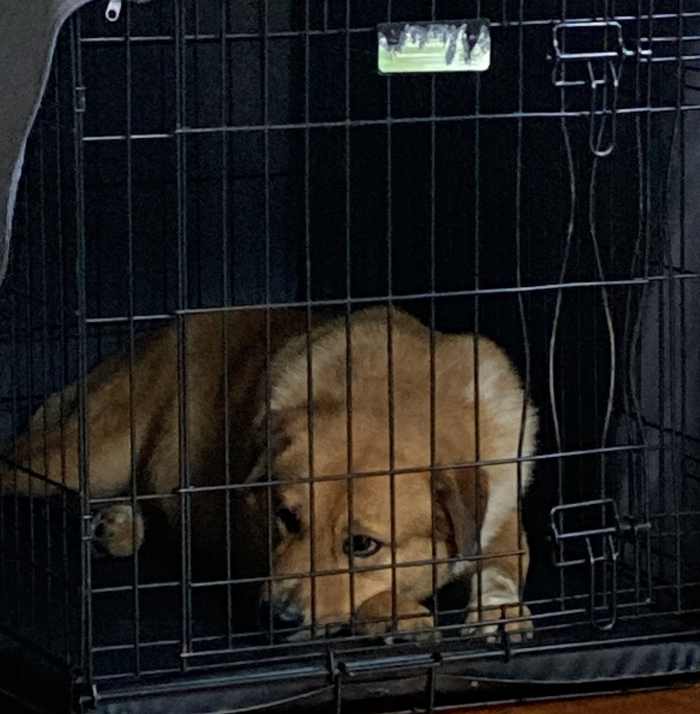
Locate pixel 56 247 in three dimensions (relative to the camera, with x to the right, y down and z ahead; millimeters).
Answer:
(-633, -237, 7145)

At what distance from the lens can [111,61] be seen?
24.8ft

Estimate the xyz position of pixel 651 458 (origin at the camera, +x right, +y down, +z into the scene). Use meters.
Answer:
(0.56, 0.19, 6.17)

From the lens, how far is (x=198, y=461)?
6.70 metres

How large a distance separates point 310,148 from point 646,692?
7.05 ft

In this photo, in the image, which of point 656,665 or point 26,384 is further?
point 26,384

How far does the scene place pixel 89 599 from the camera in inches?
204

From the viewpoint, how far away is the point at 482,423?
6110mm

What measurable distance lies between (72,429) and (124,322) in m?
0.75

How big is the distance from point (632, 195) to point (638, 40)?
624 millimetres

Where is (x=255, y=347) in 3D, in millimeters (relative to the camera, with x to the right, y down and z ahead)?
(-192, -18, 6706)

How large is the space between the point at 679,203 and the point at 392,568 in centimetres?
89

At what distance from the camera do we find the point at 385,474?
18.6 ft

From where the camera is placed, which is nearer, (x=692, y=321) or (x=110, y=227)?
(x=692, y=321)

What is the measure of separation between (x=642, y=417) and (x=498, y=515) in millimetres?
323

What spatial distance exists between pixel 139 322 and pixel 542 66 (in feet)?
5.56

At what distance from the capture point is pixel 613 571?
5.72 metres

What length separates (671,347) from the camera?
19.9 feet

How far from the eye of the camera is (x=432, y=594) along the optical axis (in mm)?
5818

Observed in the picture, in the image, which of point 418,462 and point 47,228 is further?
point 47,228

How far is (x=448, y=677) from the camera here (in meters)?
5.58
